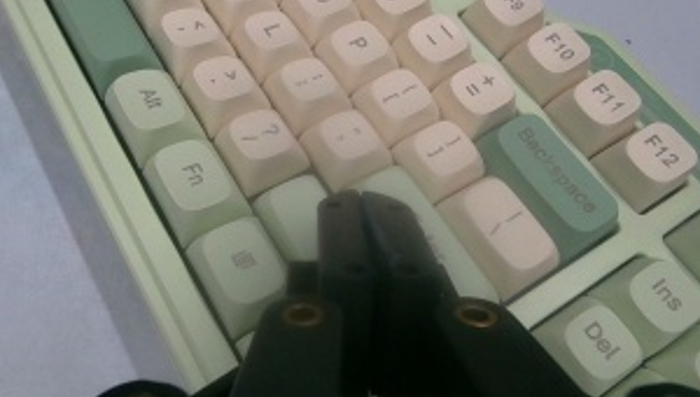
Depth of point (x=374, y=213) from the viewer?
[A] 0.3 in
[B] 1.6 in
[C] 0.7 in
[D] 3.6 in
[D]
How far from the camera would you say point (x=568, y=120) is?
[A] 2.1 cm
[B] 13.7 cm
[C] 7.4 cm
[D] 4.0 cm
[B]
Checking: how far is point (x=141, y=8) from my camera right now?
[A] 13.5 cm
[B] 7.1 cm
[A]
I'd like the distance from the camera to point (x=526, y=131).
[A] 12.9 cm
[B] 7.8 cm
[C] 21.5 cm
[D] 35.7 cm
[A]
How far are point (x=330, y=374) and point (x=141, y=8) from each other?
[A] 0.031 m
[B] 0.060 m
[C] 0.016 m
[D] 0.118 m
[D]
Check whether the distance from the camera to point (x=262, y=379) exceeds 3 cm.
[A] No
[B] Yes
[B]
